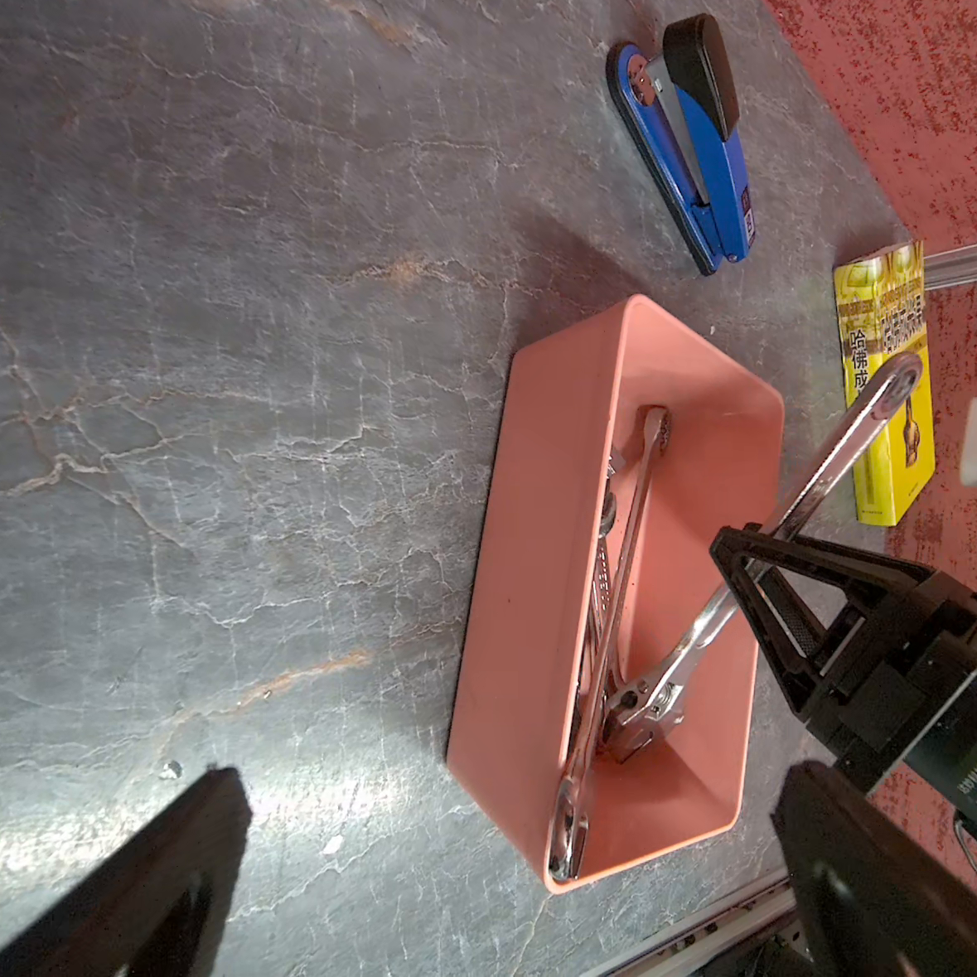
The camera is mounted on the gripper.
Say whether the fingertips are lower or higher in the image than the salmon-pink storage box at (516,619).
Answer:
lower
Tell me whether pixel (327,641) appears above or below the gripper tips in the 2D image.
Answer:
above
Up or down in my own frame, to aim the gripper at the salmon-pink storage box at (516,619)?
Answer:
down
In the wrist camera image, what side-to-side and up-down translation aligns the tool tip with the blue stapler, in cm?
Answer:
right by 10.3 cm, then up by 12.5 cm
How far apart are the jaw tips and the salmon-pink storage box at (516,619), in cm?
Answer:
around 16.2 cm
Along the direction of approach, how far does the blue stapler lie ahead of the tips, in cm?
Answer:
around 35.0 cm
